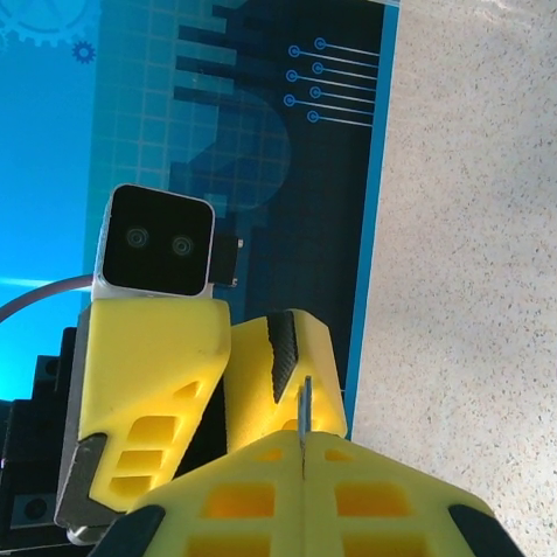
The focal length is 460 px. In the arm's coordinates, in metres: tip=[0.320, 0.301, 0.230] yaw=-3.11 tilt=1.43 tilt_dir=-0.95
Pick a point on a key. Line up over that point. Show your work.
Key: at (305, 404)
Spot straight below the gripper: right of the picture
Offset right in the picture ≈ -0.003 m
Offset up in the picture ≈ 0.010 m
Picture right, in the arm's axes = (cos(yaw), sin(yaw)) = (cos(-3.11), sin(-3.11)) = (-1.000, -0.032)
Picture up, in the arm's axes = (-sin(yaw), cos(yaw)) = (0.032, -1.000)
Move = offset right × picture right + offset up × picture up = -0.003 × (-1.000, -0.032) + 0.010 × (0.032, -1.000) = (0.003, -0.010) m
New position = tip + move = (0.320, 0.301) + (0.003, -0.010) = (0.323, 0.291) m
Length of the move = √(0.003² + (-0.010)²) = 0.010 m
Lined up before the move (within 0.02 m)? 0.010 < 0.02, so yes
